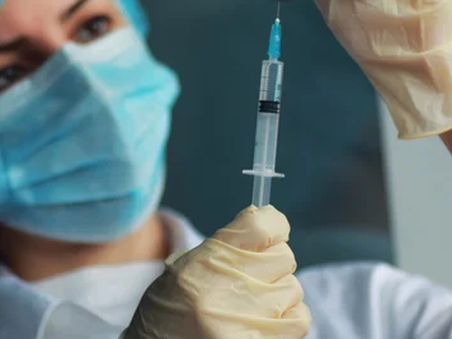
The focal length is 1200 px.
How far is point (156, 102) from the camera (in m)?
0.895
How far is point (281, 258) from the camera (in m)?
0.620
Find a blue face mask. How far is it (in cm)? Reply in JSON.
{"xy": [78, 142], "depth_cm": 84.9}
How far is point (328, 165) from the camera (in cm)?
94.3
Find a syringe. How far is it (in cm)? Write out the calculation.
Position in the image: (268, 121)
Edge pixels: (259, 206), (277, 18)
Span in pixels = √((277 - 259)² + (206 - 18)²) = 189 px
True span ≈ 9.9 cm
Distance = focal length · true span / span in pixels = 1200 · 9.9 / 189 = 62.9 cm
